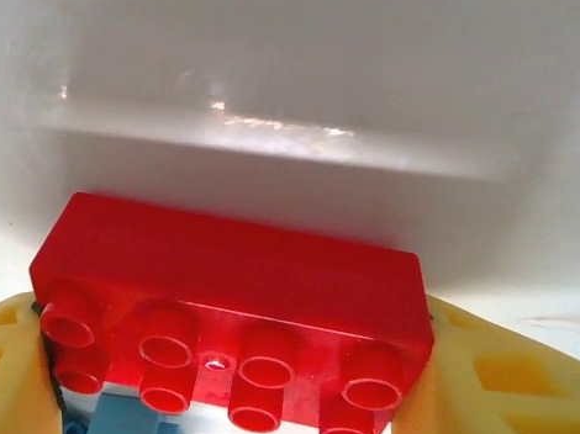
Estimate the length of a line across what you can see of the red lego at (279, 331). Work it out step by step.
True span ≈ 6.2 cm
Edges: (33, 283), (426, 361)
Span in pixels = √((426 − 33)² + (361 − 283)²) = 401 px
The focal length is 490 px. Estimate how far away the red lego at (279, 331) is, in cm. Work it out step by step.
Depth = focal length × true span ÷ span in pixels = 490 × 6.2 ÷ 401 = 7.6 cm
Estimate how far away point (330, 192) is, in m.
0.085
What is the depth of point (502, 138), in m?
0.075
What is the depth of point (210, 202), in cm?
9.0
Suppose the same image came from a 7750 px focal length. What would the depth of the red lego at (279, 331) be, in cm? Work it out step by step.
Depth = focal length × true span ÷ span in pixels = 7750 × 6.2 ÷ 401 = 119.8 cm
